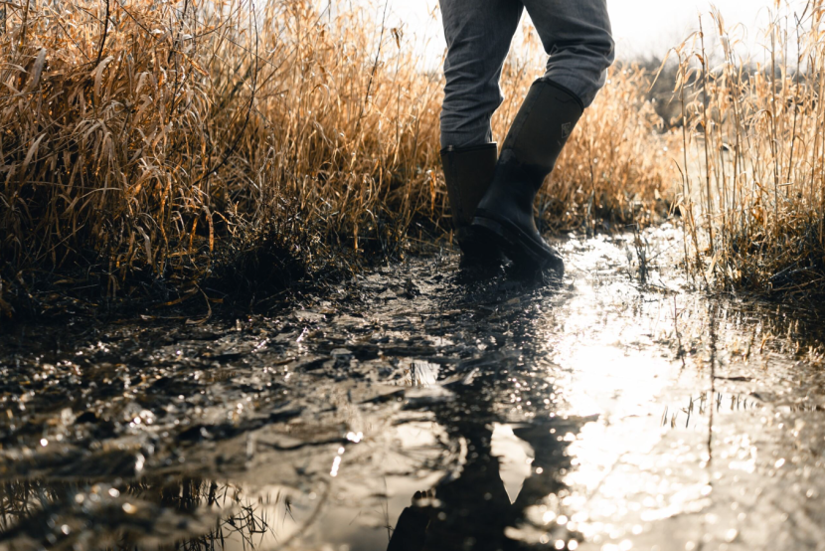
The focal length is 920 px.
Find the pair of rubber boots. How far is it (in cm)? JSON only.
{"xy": [511, 182], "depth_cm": 221.1}
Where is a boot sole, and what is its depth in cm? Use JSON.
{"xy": [514, 244], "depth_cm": 219.5}
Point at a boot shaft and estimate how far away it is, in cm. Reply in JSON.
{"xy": [467, 179], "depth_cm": 228.1}
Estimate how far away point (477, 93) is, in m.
2.21
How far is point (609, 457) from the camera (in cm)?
137.1
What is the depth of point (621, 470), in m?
1.34
